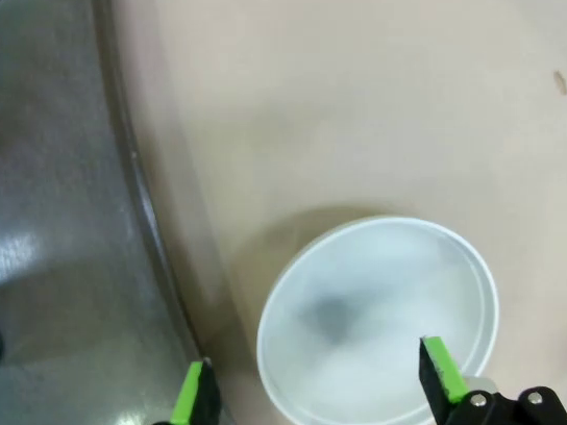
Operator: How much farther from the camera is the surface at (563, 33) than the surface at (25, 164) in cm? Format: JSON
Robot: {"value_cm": 3.7}
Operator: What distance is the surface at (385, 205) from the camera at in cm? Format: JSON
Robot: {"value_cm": 19.7}
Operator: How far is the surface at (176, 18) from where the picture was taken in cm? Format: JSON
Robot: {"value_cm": 16.4}
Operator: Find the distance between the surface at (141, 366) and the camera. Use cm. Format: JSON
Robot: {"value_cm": 19.0}
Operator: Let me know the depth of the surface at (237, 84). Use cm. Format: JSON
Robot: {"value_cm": 17.4}
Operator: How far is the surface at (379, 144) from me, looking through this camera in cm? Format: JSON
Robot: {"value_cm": 19.1}
